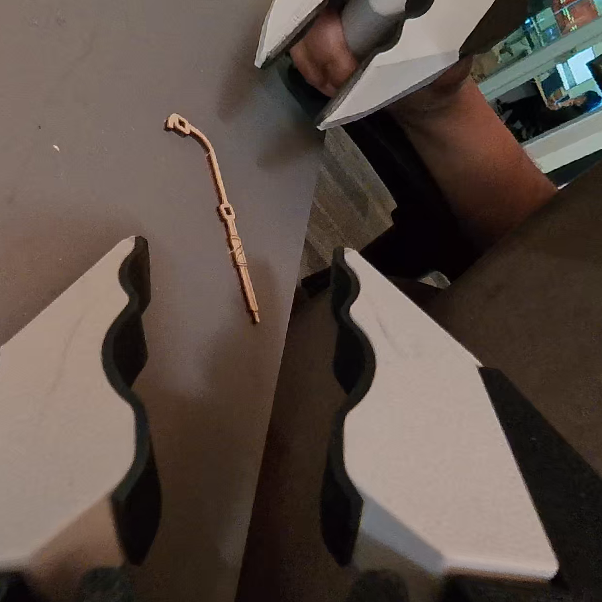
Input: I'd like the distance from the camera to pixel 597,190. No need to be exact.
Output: 0.27m, roughly.
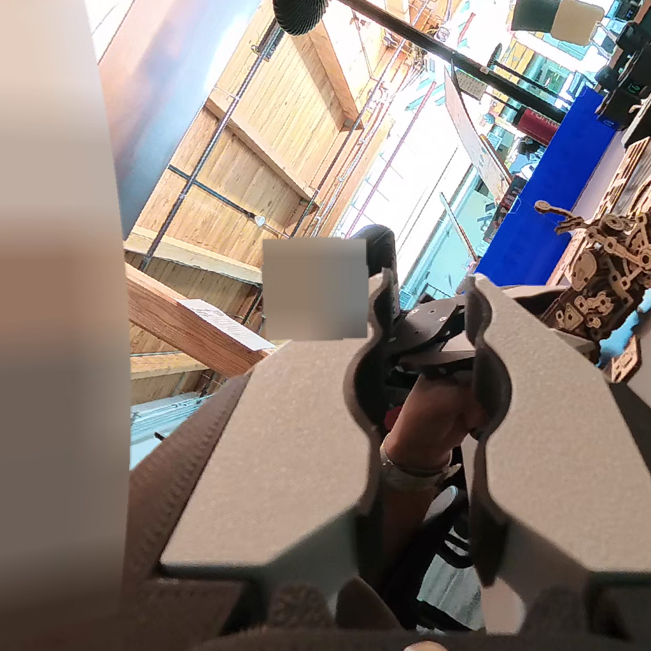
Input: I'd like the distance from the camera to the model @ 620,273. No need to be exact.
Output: 0.27m, roughly.
